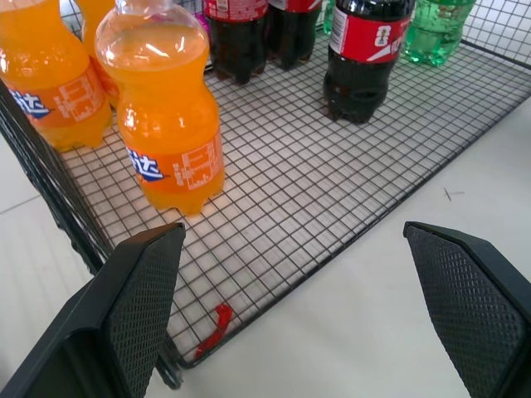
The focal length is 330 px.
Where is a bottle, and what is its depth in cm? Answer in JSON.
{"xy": [152, 45], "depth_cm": 15.6}
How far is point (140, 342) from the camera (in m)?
0.071
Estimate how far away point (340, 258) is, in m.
0.225
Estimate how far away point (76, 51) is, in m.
0.237
